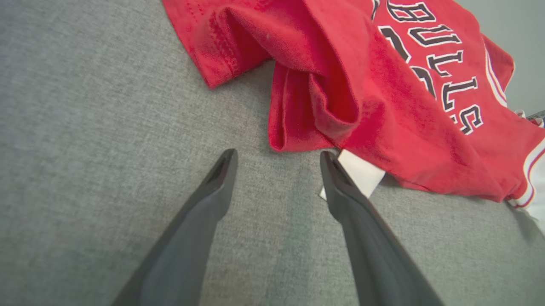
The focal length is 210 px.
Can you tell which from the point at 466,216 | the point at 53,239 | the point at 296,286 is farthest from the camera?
the point at 466,216

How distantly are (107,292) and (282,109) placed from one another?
0.097 meters

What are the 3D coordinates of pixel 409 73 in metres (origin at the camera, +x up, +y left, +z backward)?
(0.047, -0.086, -0.129)

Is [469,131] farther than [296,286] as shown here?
Yes

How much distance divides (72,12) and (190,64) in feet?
0.173

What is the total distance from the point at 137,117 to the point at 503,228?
279 mm

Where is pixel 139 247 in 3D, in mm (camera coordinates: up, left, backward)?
(-35, 47, -71)

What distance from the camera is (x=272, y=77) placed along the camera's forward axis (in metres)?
0.116

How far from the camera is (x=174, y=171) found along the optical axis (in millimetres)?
82

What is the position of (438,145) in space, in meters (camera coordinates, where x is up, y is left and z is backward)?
(0.002, -0.109, -0.136)

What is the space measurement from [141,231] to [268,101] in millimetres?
79

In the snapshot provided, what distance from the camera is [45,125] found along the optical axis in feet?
0.226

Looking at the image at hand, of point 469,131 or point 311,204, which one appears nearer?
point 311,204

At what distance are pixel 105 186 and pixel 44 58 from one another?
2.21 inches

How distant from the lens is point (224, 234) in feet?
0.273

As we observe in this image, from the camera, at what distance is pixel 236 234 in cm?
8.5

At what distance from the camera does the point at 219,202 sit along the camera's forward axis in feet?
0.240

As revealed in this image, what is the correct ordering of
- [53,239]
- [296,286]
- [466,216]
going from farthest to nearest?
1. [466,216]
2. [296,286]
3. [53,239]

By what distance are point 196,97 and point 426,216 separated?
0.501ft

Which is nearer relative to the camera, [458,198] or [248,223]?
[248,223]

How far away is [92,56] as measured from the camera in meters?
0.082

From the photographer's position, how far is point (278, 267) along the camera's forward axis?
0.088 m

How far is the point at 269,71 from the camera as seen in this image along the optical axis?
4.58 inches
